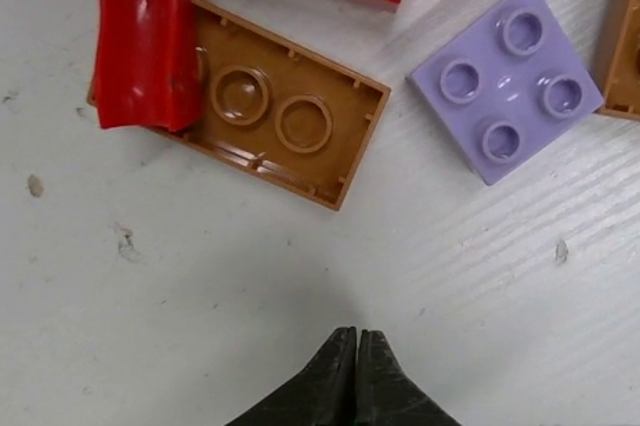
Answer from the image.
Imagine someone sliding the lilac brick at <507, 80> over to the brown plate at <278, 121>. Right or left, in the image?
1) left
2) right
1) left
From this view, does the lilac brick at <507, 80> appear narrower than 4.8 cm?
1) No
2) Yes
2) Yes
